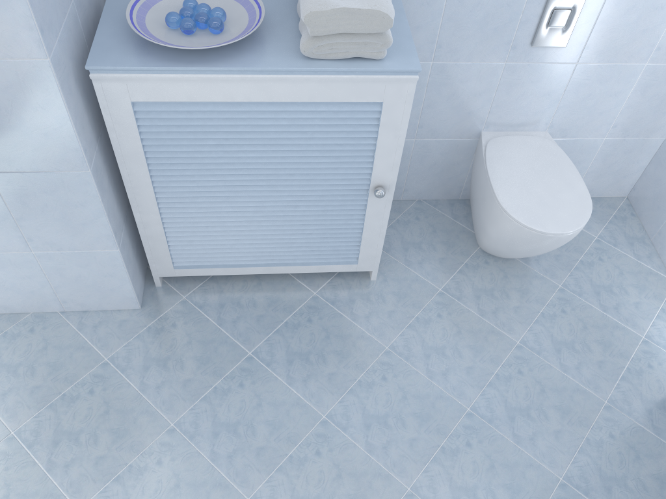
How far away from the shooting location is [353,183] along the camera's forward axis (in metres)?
1.76

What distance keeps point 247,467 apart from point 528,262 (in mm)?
1309

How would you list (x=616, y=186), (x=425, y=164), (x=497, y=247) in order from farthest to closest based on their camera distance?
(x=616, y=186)
(x=425, y=164)
(x=497, y=247)

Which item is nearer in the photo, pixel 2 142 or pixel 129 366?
pixel 2 142

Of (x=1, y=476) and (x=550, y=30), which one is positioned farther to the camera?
(x=550, y=30)

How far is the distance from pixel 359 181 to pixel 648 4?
1077 mm

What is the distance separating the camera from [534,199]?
195 centimetres

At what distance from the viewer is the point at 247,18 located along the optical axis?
1495 mm

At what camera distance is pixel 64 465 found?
1.69m

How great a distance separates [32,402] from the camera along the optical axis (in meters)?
1.80

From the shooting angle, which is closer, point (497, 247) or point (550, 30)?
point (550, 30)

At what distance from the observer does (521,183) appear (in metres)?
1.99

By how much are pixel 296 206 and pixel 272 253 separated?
25cm

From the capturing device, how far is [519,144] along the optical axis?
2.12m

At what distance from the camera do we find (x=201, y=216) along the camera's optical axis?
1.82 meters

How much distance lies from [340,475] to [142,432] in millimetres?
615

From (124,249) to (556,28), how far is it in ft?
5.09

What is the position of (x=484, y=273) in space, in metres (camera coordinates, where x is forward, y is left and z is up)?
(2.23, -0.58, -0.09)

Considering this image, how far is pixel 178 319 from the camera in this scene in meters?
2.01

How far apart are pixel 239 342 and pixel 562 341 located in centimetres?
114

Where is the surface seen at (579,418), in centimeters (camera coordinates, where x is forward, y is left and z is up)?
(188, -80, -55)

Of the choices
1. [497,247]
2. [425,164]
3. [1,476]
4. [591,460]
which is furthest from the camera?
[425,164]

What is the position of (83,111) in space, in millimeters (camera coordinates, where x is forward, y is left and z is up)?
(1466, 634, 351)
